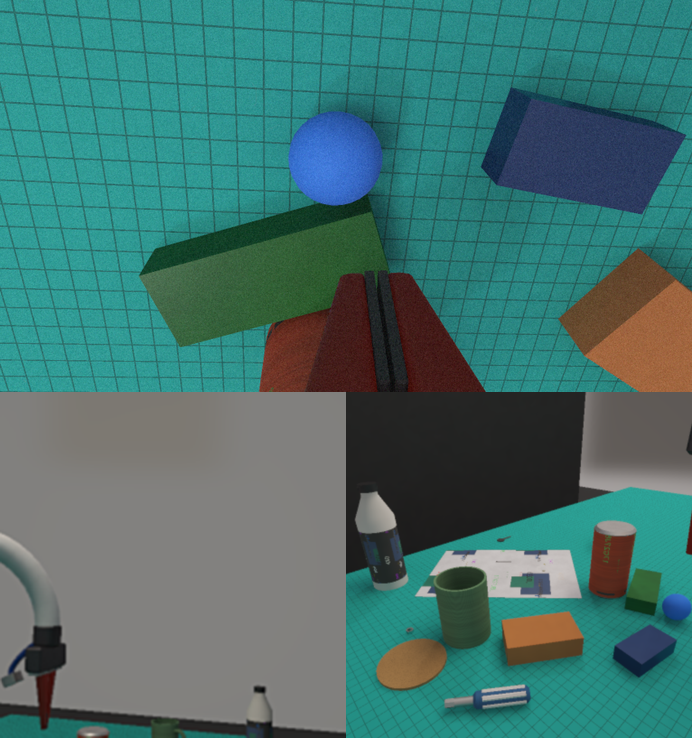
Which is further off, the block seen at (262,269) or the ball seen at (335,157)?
block

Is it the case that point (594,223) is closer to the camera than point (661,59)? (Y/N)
N

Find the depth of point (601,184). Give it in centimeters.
20.6

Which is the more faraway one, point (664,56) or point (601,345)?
point (601,345)

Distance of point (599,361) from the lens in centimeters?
24.2

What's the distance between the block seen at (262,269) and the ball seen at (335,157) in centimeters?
7.1

